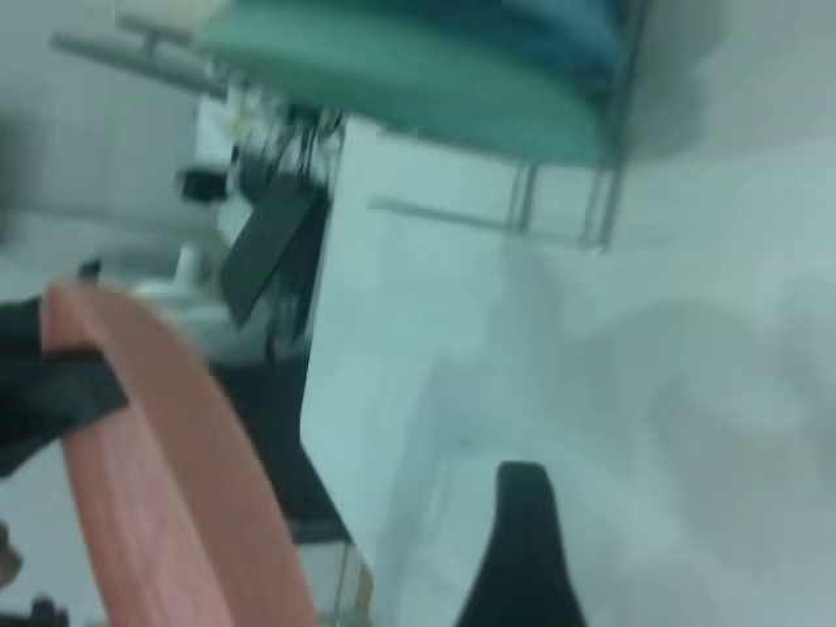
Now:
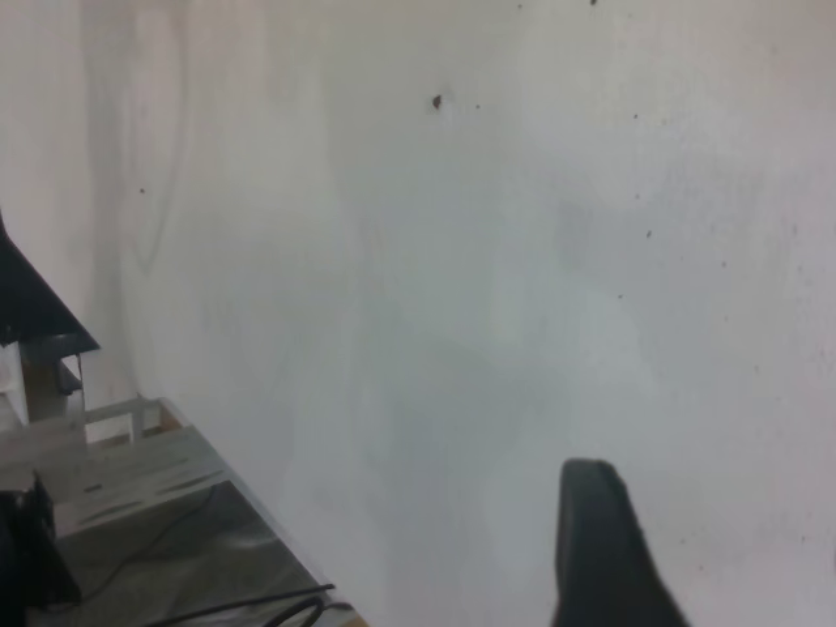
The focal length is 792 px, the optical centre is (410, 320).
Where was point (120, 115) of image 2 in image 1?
[457, 372]
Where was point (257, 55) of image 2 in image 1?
[630, 360]
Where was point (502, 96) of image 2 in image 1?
out of view
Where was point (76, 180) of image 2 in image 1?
[391, 414]
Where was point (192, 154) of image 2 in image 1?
[530, 427]
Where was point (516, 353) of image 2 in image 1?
out of view
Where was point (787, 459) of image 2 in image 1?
out of view
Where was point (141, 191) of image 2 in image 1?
[462, 443]
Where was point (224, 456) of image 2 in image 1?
out of view
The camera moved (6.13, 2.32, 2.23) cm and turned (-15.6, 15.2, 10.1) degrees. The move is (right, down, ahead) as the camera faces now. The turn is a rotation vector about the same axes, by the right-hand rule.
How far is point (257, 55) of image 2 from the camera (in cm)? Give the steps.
Match in image 1: (630, 360)
Lens distortion: small
Without the rotation = (630, 360) rotated by (15.6, -15.2, -10.1) degrees = (402, 123)
Parallax in x = 402 − 257 = 145 px
Pixels from centre = 402 − 410 = -8 px
Depth = (focal length × move right − pixels from centre × move ahead) ÷ parallax = (792 × 6.13 − (-8) × 2.23) ÷ 145 = (4854.96 − (-17.84)) ÷ 145 = 4872.8 ÷ 145 = 33.6 cm
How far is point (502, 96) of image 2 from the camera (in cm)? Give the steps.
Match in image 1: out of view, so can't triangulate
Depth ≈ 23.6 cm
